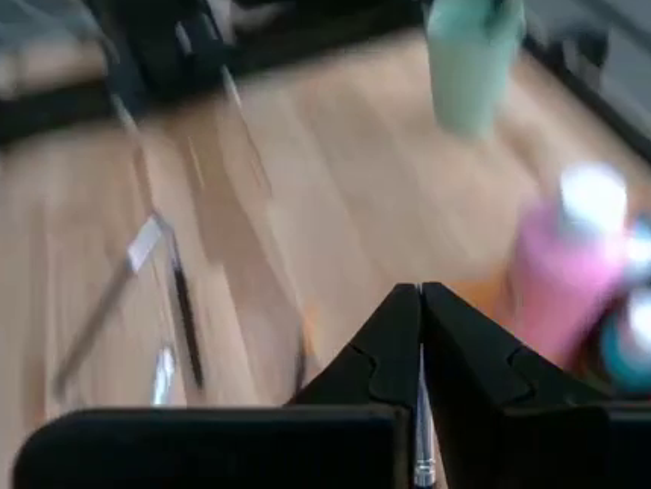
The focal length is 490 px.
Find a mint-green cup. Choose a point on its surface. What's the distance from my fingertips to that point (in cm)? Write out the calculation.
Where the fingertips would meet: pixel (426, 299), depth ~ 10.9 cm
Mint-green cup: pixel (475, 49), depth ~ 38.1 cm
Ahead = object depth - fingertip depth = 38.1 - 10.9 = 27.2 cm
Right of the fingertips ~ 6.5 cm
Down from the fingertips ~ -14.8 cm
Distance = sqrt(ahead**2 + right**2 + down**2) = sqrt(27.2**2 + 6.5**2 + (-14.8)**2) = 31.6 cm
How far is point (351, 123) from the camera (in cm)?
47.8
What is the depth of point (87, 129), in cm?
48.7
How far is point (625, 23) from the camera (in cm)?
207.0
